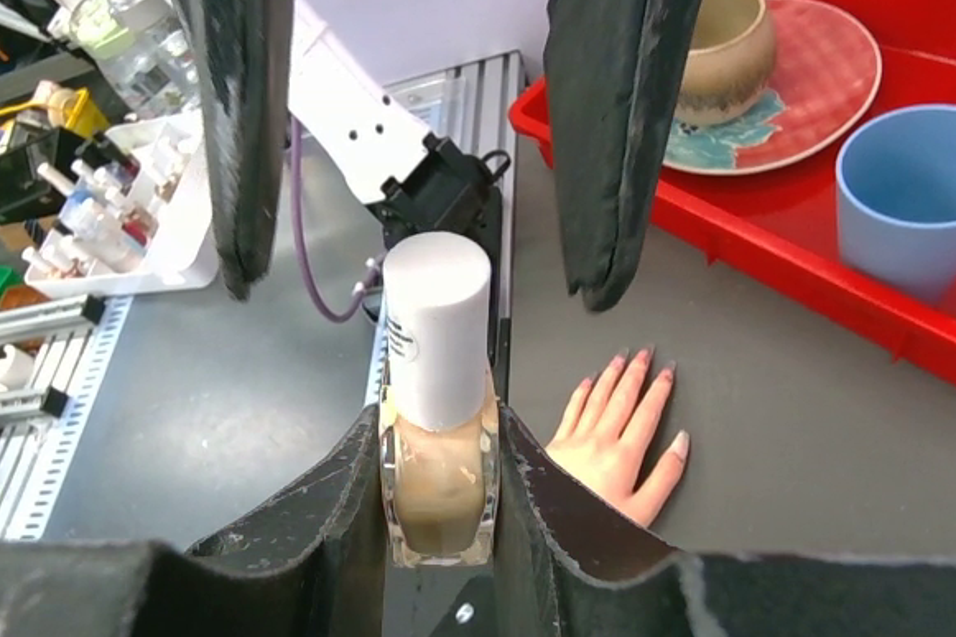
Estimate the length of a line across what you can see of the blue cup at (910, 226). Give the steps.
Real size ≈ 10.9 cm
Endpoints: (910, 107), (910, 293)
Size in pixels = 293 − 107 = 186 px
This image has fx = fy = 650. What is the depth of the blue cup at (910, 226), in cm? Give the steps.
Distance = focal length × real size / size in pixels = 650 × 10.9 / 186 = 38.1 cm
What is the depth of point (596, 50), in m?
0.096
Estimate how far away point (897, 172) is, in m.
0.394
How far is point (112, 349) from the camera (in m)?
0.731
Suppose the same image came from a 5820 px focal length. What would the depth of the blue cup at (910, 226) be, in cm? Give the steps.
Distance = focal length × real size / size in pixels = 5820 × 10.9 / 186 = 341.1 cm
